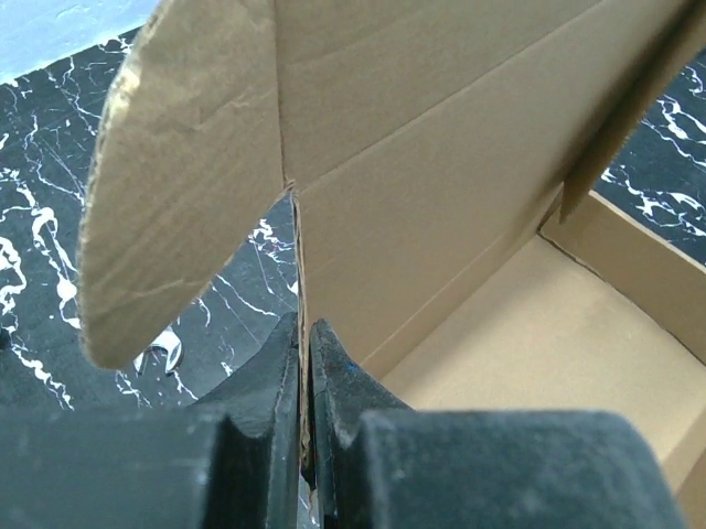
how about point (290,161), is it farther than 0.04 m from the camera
Yes
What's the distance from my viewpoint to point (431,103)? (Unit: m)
~0.130 m
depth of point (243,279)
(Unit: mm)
~362 mm
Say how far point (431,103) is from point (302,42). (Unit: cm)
~5.7 cm
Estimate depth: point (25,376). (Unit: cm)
~30.7 cm
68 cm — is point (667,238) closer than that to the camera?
Yes
